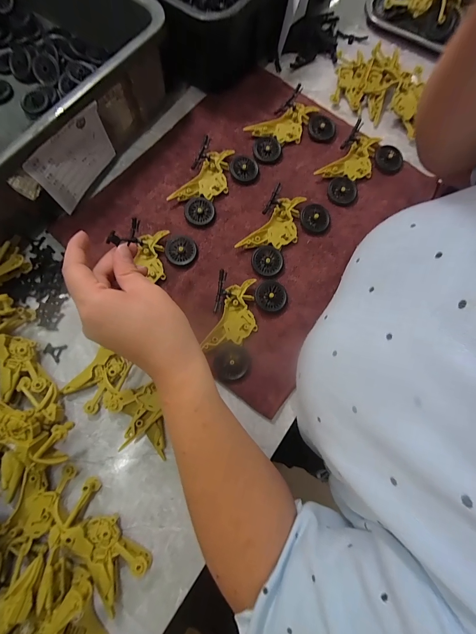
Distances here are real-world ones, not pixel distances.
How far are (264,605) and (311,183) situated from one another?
0.432 metres

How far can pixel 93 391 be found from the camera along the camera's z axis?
1.023 feet

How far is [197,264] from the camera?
34.5 cm

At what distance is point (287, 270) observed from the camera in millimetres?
346

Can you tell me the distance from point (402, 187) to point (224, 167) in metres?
0.237

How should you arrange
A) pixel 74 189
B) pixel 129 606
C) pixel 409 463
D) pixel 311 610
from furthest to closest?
1. pixel 74 189
2. pixel 129 606
3. pixel 311 610
4. pixel 409 463

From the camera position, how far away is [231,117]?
40.4 cm

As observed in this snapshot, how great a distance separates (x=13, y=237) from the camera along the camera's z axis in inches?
13.26

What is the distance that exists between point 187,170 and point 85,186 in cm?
12.9

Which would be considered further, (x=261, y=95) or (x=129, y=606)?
(x=261, y=95)

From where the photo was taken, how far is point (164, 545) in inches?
10.94

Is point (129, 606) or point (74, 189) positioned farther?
point (74, 189)

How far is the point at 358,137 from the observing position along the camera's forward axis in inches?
15.25

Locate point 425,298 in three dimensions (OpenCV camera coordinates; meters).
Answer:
(0.128, -0.012, 0.197)

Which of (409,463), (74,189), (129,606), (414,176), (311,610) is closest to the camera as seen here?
(409,463)

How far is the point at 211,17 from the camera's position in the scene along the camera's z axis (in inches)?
12.65

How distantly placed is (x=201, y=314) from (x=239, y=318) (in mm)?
43

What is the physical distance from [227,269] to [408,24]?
49.3 centimetres

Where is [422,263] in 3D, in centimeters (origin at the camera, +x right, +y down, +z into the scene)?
(13.5, -3.9, 21.2)

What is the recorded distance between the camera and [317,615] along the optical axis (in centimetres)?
18.4

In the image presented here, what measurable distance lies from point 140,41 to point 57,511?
489mm

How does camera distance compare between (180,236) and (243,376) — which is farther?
(180,236)

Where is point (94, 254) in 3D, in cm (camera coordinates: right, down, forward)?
(-17.1, -7.5, 34.5)
